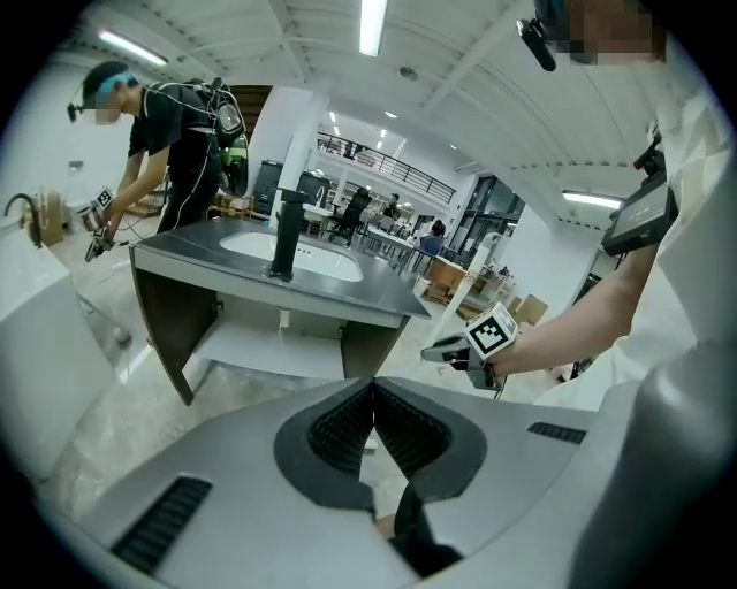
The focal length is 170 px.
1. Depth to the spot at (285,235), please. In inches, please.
about 12.6 inches
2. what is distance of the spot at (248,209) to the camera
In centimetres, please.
about 226.6 centimetres
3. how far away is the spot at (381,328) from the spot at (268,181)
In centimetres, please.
about 311.9 centimetres
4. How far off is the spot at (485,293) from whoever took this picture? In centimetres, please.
about 374.0 centimetres
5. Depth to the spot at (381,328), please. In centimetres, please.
about 58.9 centimetres
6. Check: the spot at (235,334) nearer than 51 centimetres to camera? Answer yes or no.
no
